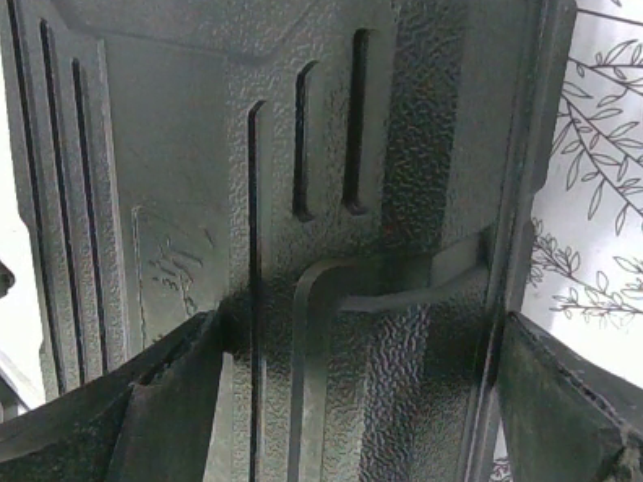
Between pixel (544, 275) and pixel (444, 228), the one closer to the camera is pixel (444, 228).
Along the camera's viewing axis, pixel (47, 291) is 193mm out.
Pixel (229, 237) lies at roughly 135mm from the camera.
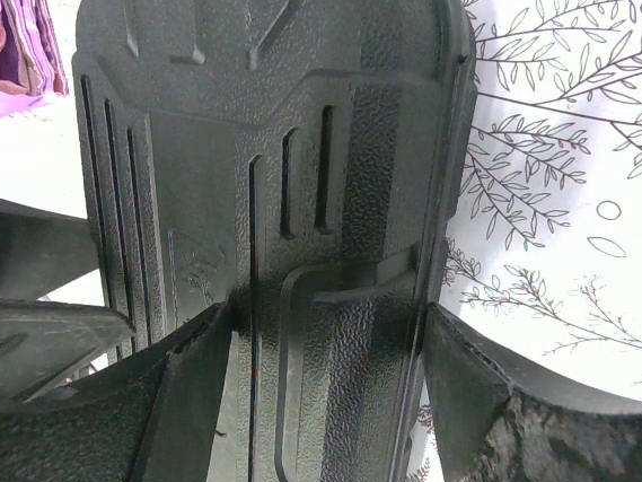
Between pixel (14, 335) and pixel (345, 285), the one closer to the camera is pixel (345, 285).
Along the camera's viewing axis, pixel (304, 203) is 112mm out.
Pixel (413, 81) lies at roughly 97mm from the camera.
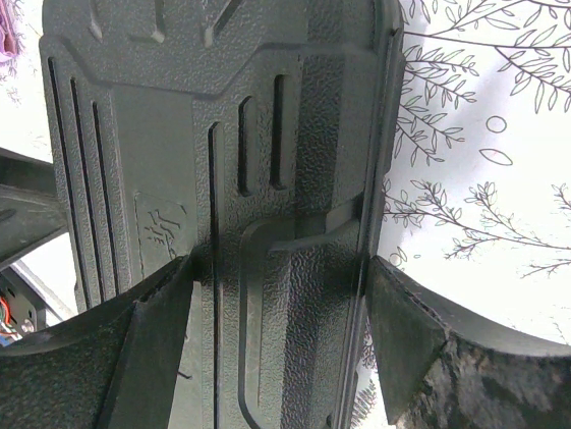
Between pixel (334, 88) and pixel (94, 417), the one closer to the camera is pixel (94, 417).
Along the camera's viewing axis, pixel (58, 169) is 177mm out.
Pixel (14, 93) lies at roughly 312mm from the camera.
